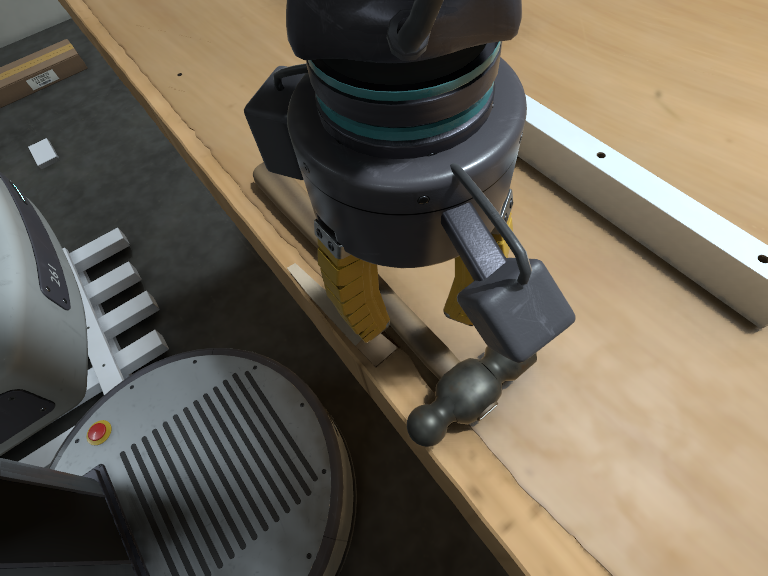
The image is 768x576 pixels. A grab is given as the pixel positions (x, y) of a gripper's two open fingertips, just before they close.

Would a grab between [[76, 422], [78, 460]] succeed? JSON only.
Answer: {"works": false, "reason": "misses"}

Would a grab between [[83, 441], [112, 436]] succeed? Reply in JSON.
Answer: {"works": true}

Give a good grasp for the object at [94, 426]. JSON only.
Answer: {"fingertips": [[89, 446], [107, 418]]}

